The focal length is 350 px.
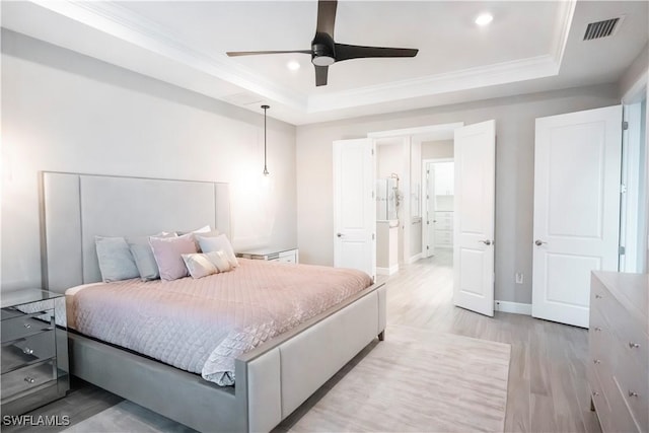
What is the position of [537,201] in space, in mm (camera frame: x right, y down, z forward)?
(2321, -165, 3820)

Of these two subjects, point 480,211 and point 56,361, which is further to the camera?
point 480,211

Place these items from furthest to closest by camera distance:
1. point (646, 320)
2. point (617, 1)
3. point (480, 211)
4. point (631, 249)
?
point (480, 211) → point (631, 249) → point (617, 1) → point (646, 320)

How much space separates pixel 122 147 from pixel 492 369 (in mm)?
3702

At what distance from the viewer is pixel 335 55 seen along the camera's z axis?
2.38 meters

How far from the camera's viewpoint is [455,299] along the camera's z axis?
4402 millimetres

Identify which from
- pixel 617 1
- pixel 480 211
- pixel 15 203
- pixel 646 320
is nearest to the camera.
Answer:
pixel 646 320

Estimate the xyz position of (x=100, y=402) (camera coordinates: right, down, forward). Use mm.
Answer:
(-1470, 1220, 2311)

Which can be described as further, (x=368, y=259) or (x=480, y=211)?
(x=368, y=259)

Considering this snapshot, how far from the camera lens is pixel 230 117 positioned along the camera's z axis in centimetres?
448

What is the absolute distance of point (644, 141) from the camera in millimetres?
3252

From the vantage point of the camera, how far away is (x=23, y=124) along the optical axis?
263 cm

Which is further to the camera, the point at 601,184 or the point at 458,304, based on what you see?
the point at 458,304

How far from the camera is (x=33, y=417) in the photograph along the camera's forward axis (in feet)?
7.02

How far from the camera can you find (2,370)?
2131mm

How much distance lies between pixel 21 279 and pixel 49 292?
37 centimetres

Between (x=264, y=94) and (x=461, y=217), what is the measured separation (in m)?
2.80

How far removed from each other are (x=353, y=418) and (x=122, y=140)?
3.04m

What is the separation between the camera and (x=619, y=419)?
1495 millimetres

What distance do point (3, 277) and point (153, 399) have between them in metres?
1.57

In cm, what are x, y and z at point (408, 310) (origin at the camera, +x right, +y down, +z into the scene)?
(101, 114, 424)

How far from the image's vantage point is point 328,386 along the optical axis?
2.48 metres

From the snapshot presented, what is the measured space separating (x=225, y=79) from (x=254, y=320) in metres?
2.70
